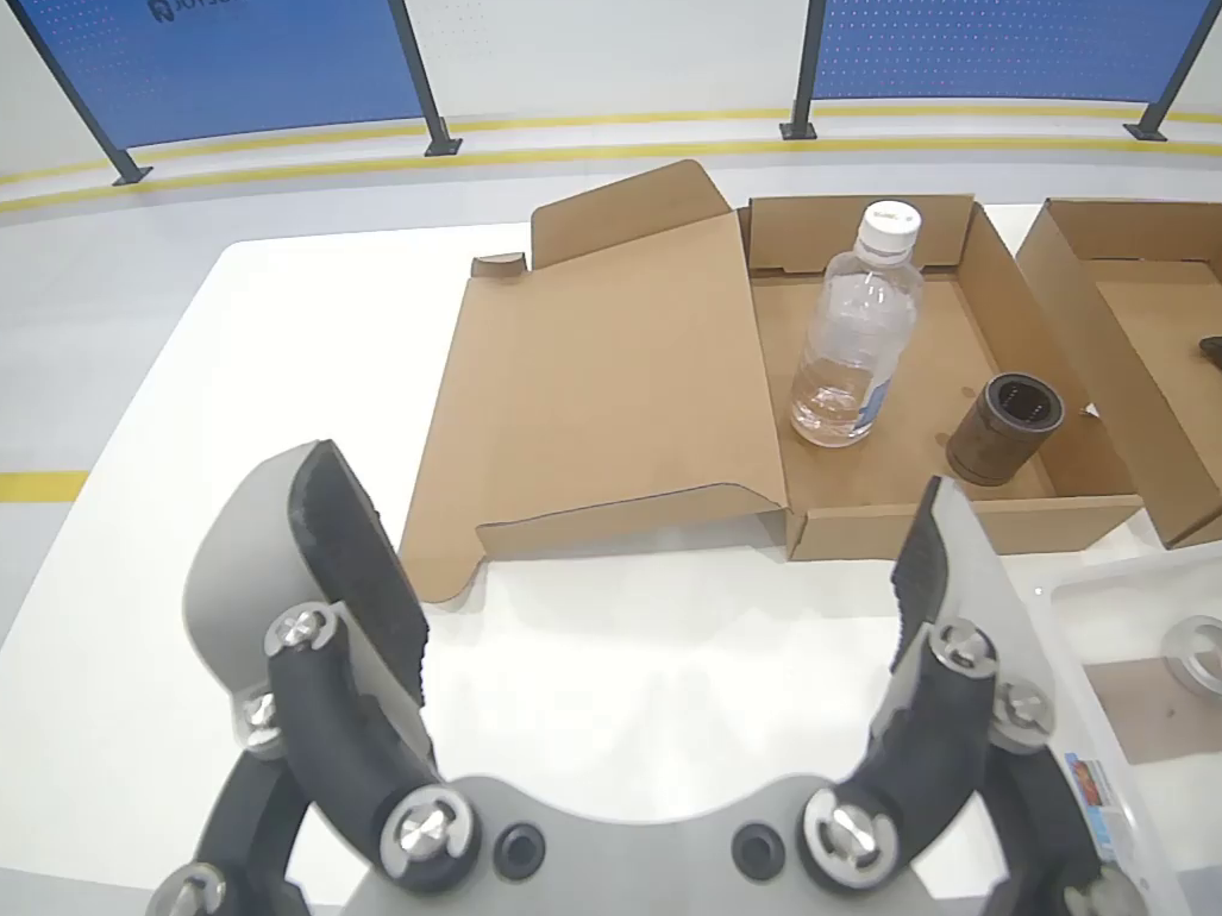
Trimming one side off the image so that the dark cylindrical bearing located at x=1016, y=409 stays in, which side goes, the left or right?
left
Which half of the picture would contain the dark cylindrical bearing, right or left, after a flip that keeps the top and bottom edges where they are?
left
